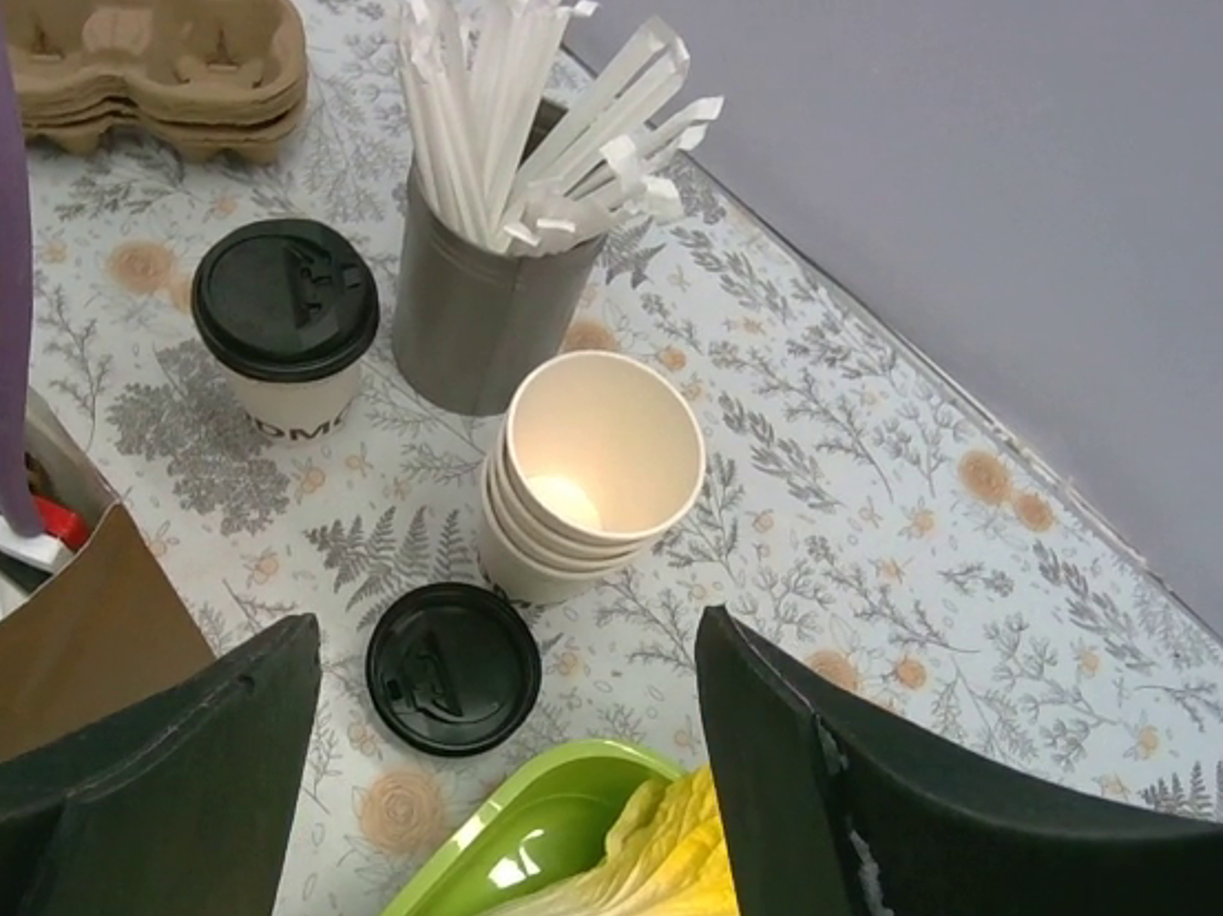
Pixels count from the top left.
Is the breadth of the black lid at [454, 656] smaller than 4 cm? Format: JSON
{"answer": false}
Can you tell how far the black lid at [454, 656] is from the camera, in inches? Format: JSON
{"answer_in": 18.5}
